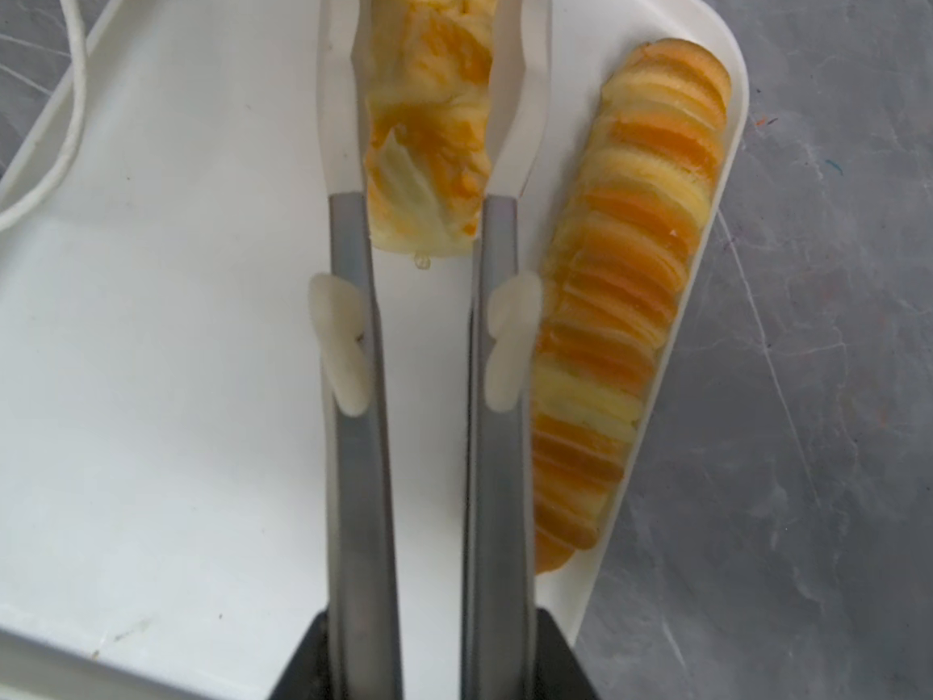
If the twist at (428, 69) shifted slightly right in the frame, would the horizontal distance between the twist at (428, 69) and the ridged loaf at (617, 295) shrink?
(1) yes
(2) no
=> 1
Would a sideways shift to the camera's right take the gripper toward or away from the ridged loaf at (617, 295)?
(1) toward
(2) away from
=> 1
